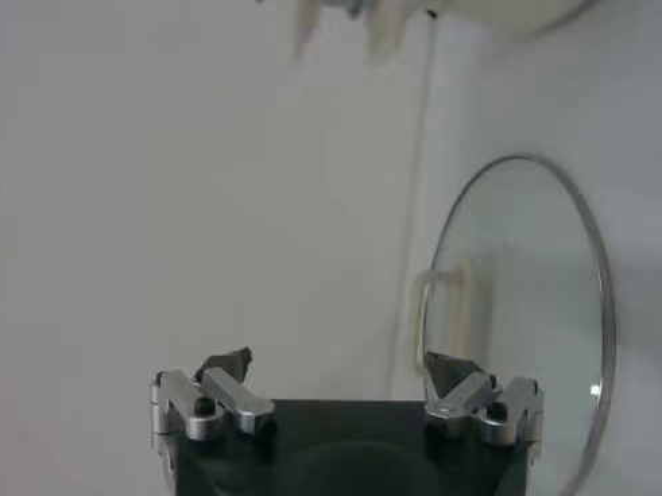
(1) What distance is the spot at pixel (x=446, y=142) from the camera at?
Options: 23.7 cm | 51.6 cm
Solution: 51.6 cm
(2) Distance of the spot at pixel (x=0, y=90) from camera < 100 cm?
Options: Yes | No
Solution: Yes
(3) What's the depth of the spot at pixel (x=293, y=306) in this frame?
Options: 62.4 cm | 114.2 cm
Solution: 62.4 cm
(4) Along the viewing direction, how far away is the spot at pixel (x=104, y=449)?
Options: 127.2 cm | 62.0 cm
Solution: 62.0 cm
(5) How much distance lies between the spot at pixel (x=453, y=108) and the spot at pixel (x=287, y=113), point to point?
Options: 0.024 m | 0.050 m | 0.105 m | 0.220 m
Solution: 0.220 m
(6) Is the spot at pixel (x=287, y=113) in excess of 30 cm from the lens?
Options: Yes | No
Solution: Yes
